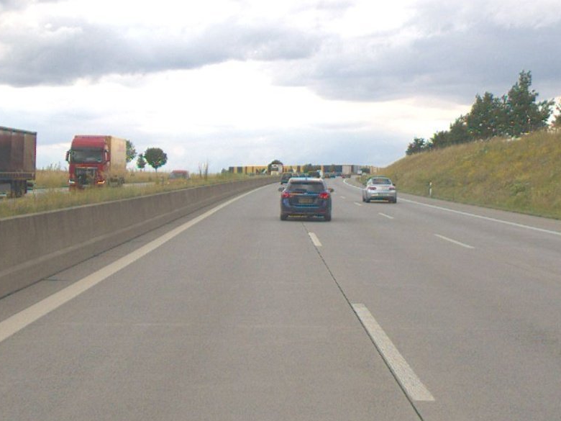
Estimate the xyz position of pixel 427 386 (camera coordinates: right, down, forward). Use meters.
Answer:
(1.10, 1.25, 8.68)

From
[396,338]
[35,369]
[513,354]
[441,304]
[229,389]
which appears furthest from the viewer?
[441,304]

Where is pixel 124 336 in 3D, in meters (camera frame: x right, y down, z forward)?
(-1.48, 1.13, 11.10)

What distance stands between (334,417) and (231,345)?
10.4 feet

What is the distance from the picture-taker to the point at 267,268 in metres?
19.3

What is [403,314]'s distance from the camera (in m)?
13.2

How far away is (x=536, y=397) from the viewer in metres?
8.31

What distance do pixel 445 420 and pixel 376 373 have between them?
180 centimetres

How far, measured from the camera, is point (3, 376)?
893 centimetres

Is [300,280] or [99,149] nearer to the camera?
[300,280]

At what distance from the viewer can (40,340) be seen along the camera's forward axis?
10.8 m

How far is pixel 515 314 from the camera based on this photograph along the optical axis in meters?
13.2

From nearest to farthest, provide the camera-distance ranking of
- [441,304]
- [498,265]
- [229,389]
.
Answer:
[229,389] < [441,304] < [498,265]

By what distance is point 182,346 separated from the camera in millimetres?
10534

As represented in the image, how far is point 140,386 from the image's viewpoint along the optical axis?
27.9 feet

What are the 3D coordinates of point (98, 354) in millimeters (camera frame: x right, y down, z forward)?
(-1548, 1167, 10013)

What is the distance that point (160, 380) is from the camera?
346 inches

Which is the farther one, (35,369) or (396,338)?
(396,338)

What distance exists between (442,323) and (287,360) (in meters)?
2.99

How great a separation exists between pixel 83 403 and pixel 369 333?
420cm

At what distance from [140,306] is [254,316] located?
1.51 metres

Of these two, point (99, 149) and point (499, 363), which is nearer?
point (499, 363)

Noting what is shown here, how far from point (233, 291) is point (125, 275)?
116 inches
